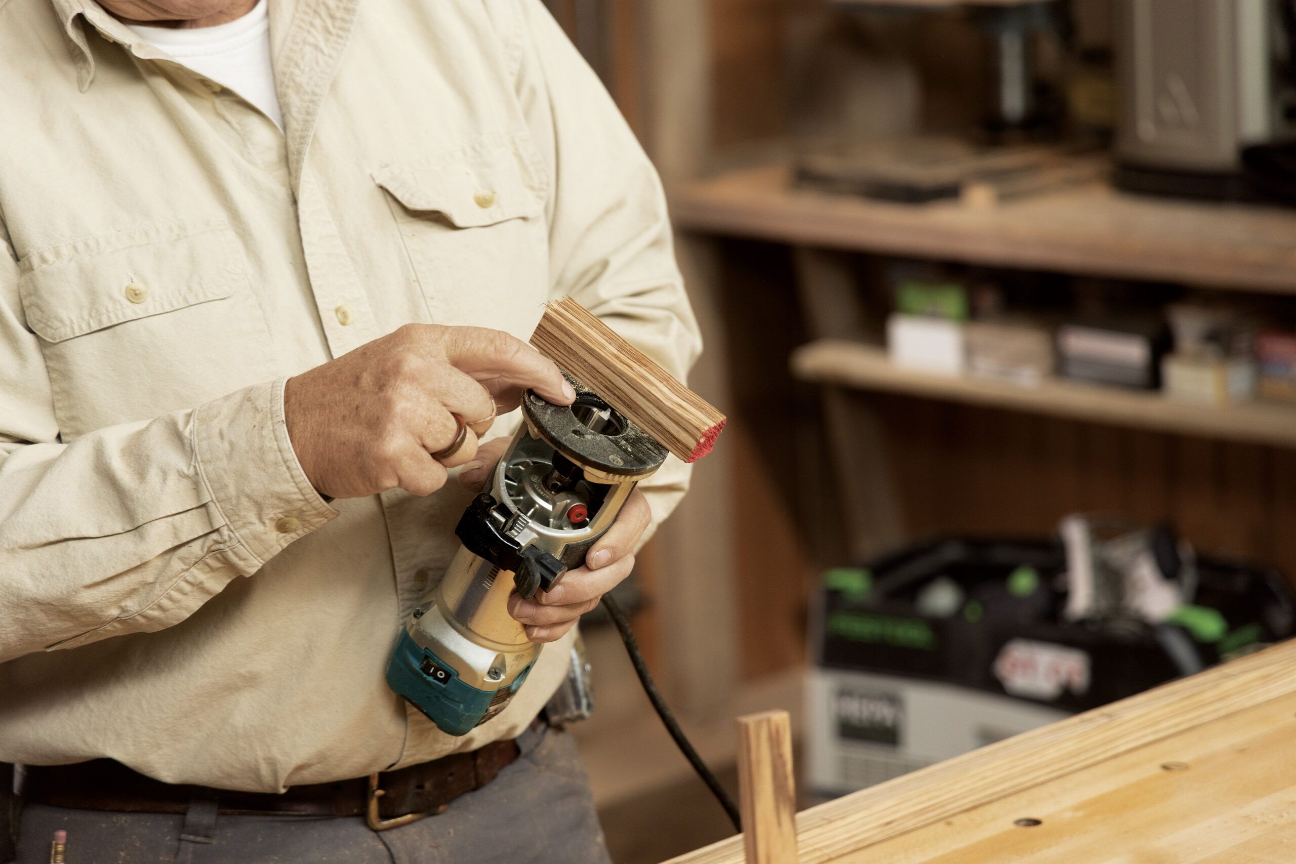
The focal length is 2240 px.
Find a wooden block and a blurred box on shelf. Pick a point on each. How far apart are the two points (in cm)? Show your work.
Wooden block: pixel (628, 380), depth ≈ 124.5 cm
Blurred box on shelf: pixel (1114, 351), depth ≈ 240.5 cm
Gap across the image ≈ 51.5 cm
Depth gap = 240.5 - 124.5 = 116.0 cm
Distance = sqrt(gap across the image^2 + depth gap^2) = sqrt(51.5^2 + 116.0^2) = 126.9 cm
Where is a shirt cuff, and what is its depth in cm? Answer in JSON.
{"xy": [255, 470], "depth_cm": 122.6}
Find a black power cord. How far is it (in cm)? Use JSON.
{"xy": [665, 711], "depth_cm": 148.7}
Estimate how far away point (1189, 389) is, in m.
2.34
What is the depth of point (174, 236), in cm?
131.8
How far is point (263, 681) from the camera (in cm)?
132.5
